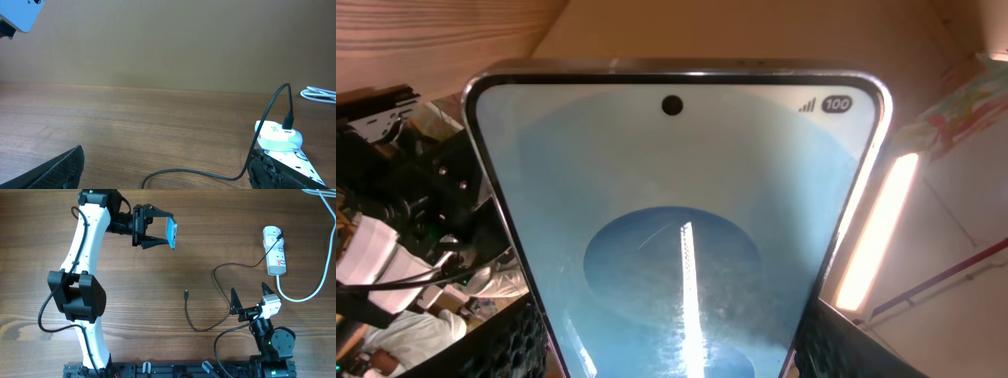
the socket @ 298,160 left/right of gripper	Right.
